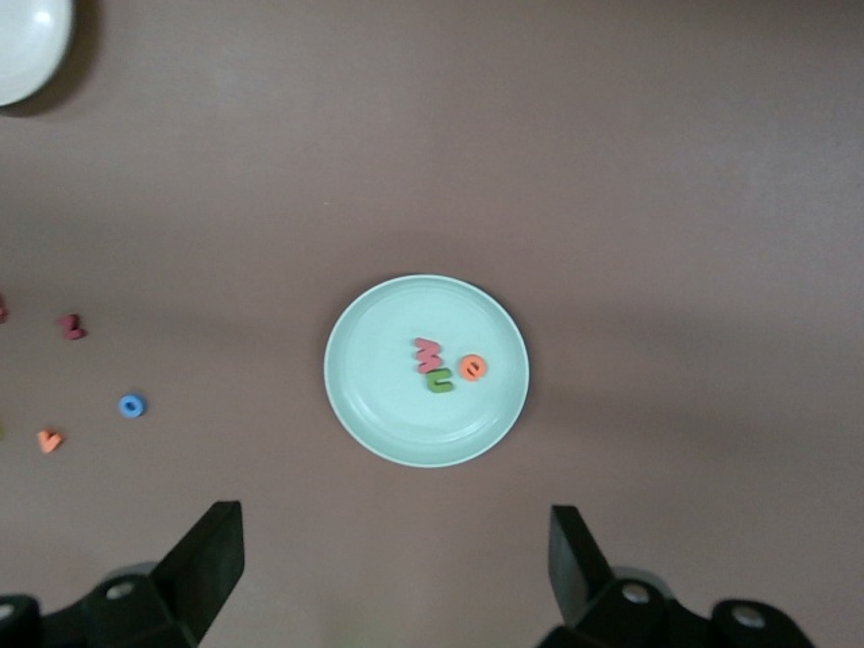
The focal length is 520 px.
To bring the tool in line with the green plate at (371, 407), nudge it left.
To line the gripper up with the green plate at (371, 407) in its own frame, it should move 5.1cm to the left and 6.7cm down.
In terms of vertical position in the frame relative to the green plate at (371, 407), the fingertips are further down.
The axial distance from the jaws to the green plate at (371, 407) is 37.1cm.
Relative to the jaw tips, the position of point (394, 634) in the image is lower.
